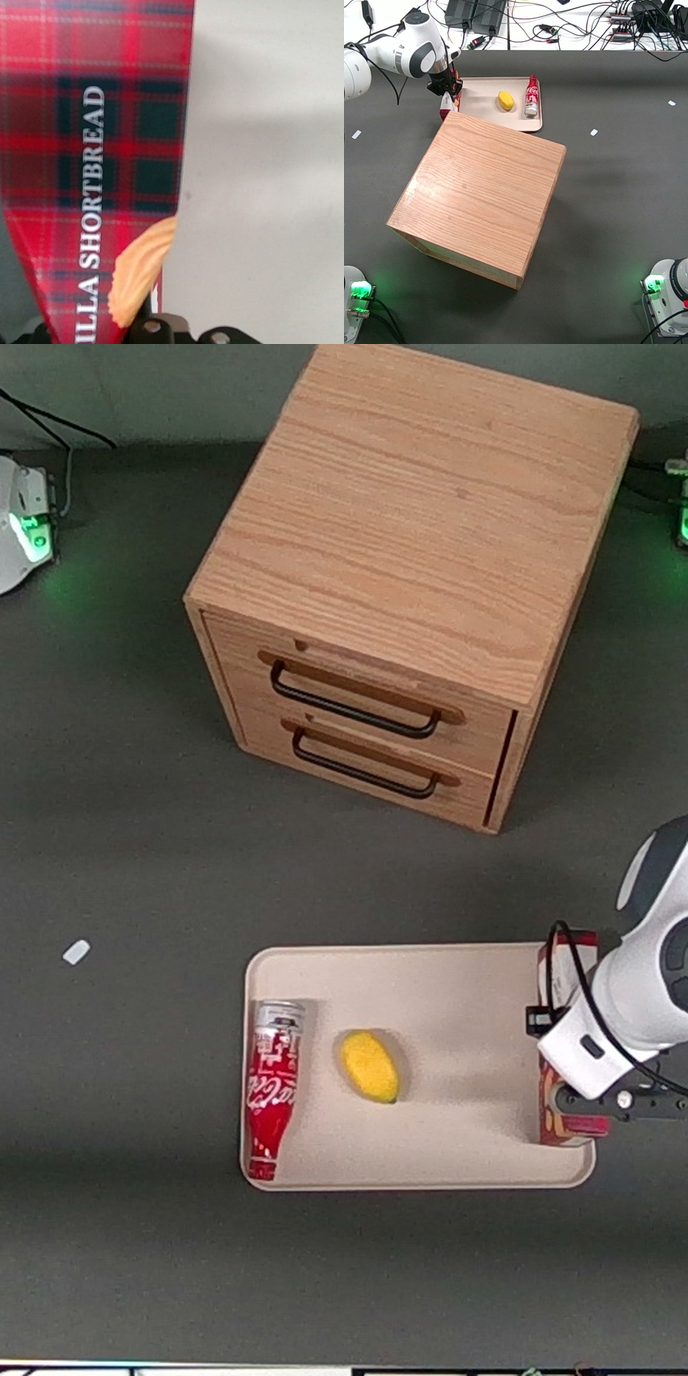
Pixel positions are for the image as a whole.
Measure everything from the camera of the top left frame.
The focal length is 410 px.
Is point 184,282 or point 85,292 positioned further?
point 184,282

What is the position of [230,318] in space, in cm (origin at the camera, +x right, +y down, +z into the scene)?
(3.3, 8.2, 23.7)

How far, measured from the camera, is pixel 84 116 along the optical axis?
0.253 ft

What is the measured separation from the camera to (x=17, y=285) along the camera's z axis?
0.695 ft

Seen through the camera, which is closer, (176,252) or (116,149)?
(116,149)

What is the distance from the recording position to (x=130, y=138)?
7.9cm

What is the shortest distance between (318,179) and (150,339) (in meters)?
0.151

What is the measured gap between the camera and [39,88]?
75 millimetres

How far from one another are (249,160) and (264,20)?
71 millimetres

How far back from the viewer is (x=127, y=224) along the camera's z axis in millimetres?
83

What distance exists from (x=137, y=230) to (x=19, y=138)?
29mm

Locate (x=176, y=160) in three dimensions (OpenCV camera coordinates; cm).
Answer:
(0.1, -0.2, 8.2)

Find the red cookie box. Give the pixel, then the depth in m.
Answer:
(96, 165), 0.080 m

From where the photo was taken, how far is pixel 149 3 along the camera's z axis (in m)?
0.074

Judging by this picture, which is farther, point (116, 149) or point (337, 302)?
point (337, 302)

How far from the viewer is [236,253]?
0.753 feet

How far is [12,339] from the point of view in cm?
21.7

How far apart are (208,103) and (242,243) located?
0.078 metres
